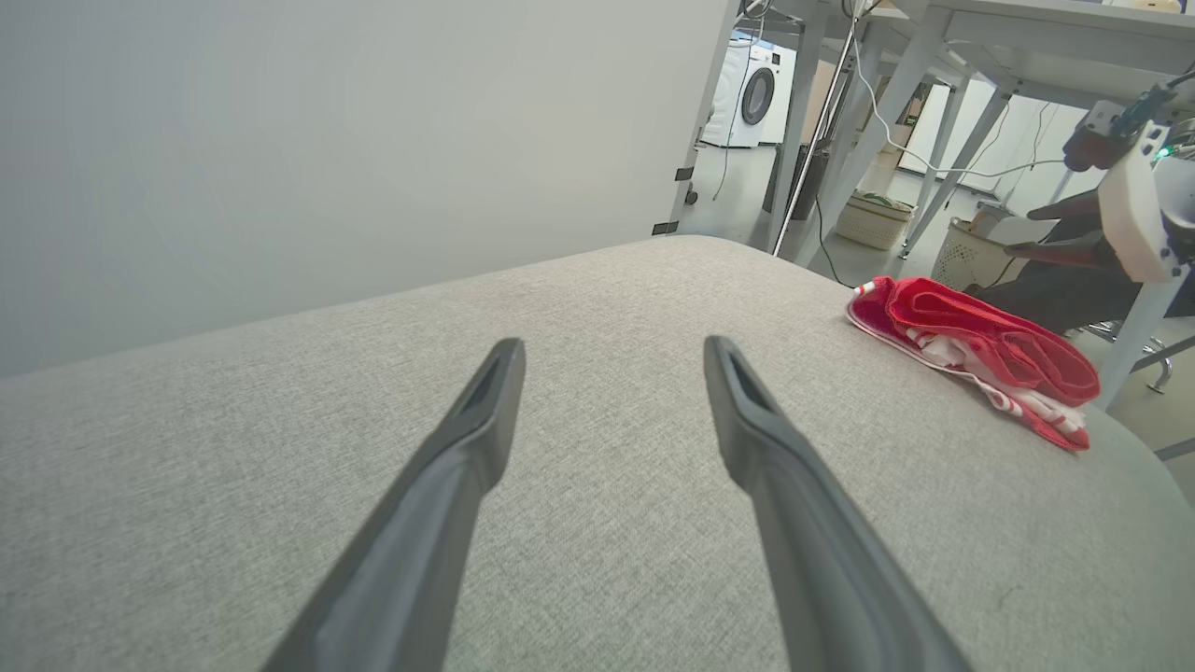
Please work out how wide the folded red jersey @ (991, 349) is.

I'd estimate 56 mm.

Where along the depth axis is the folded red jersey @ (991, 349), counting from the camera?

The depth is 318 mm.

